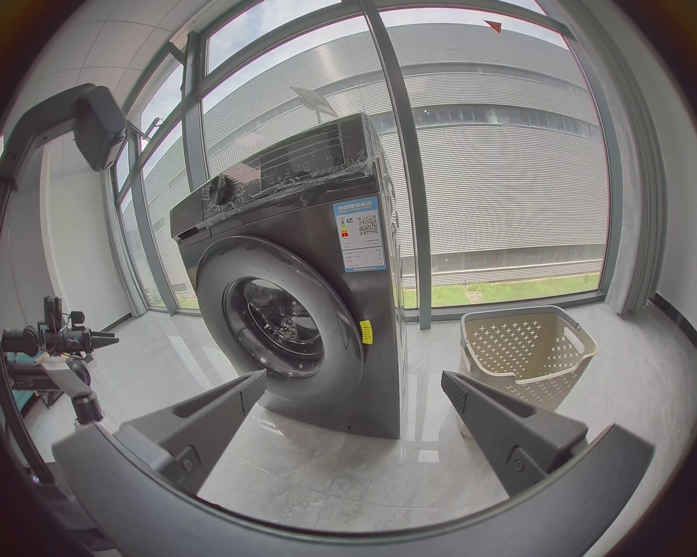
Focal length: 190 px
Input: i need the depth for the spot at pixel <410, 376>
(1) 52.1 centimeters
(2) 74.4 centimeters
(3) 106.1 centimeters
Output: (2) 74.4 centimeters
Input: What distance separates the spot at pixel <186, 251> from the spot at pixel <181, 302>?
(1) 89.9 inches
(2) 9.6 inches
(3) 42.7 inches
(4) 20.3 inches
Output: (1) 89.9 inches
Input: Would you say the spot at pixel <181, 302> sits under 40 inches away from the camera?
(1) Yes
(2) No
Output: (2) No
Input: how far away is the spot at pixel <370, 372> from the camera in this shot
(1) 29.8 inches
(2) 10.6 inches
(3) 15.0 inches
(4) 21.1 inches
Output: (3) 15.0 inches
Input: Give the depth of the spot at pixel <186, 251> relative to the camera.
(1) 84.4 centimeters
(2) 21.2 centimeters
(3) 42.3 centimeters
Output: (3) 42.3 centimeters
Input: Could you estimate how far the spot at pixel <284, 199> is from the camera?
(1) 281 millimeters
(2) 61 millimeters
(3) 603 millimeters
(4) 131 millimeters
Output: (1) 281 millimeters
